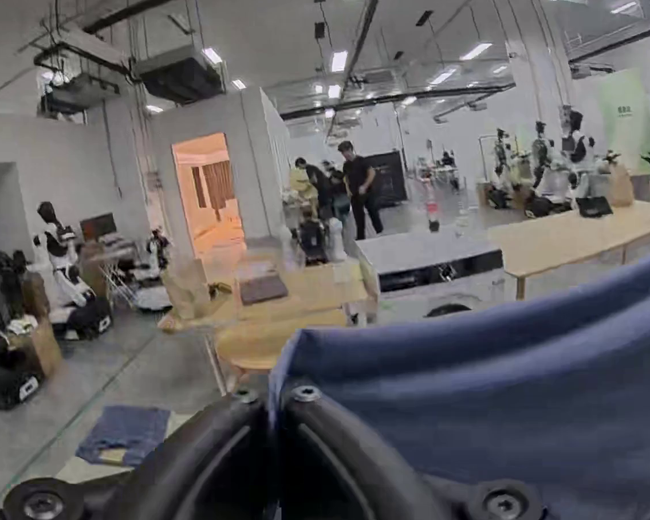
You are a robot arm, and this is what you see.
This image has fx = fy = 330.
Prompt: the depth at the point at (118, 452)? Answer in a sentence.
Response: The depth is 0.71m.

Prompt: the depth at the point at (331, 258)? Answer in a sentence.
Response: The depth is 2.68m.

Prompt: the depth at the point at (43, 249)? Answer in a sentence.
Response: The depth is 2.47m.

